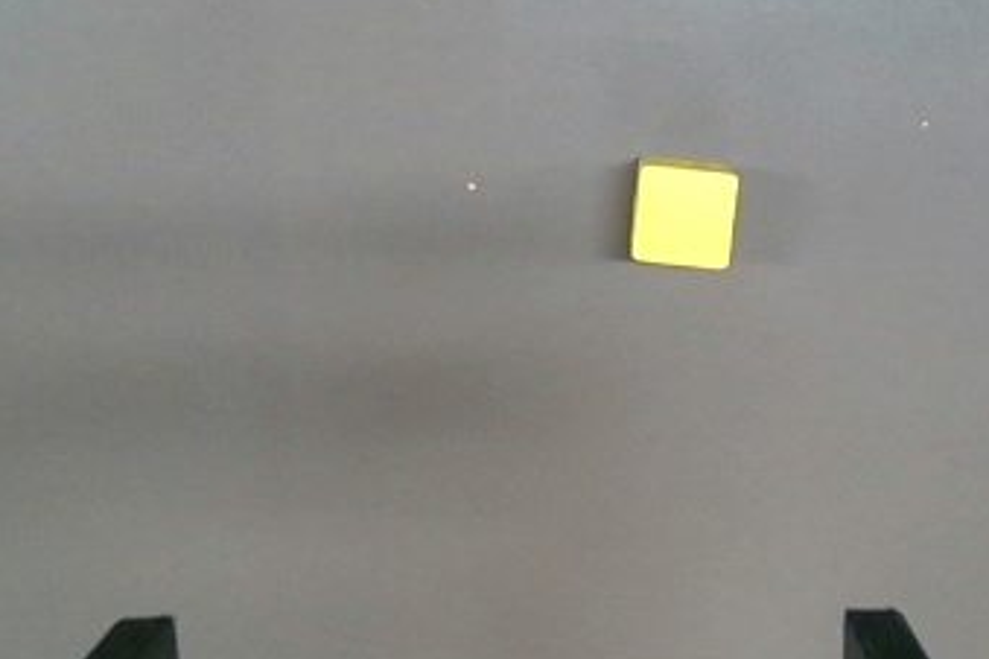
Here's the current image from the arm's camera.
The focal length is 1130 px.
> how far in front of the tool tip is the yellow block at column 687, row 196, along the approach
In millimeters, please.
408
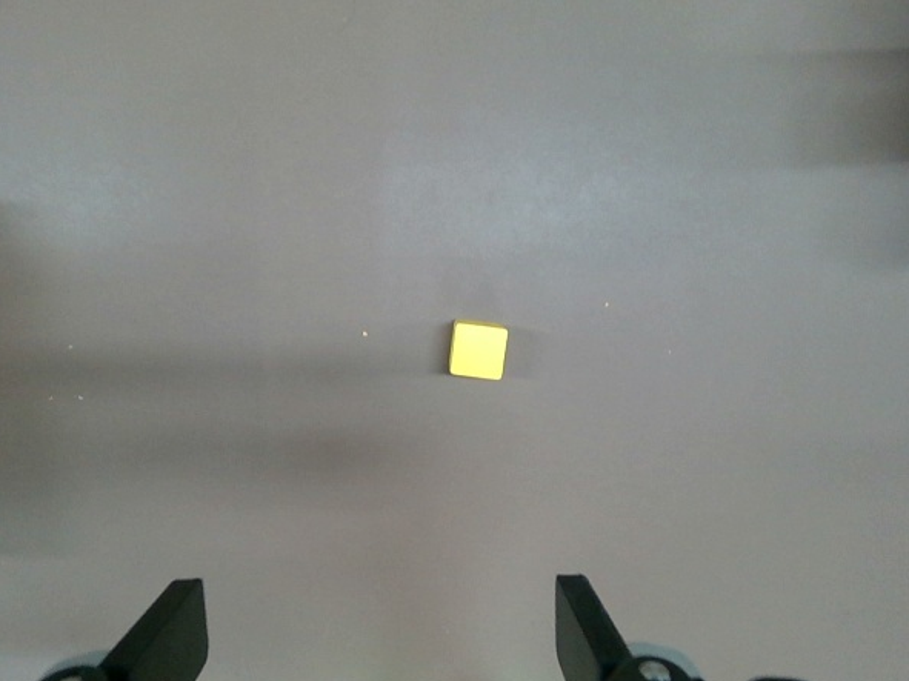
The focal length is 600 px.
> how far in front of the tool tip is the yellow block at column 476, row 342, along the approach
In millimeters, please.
405
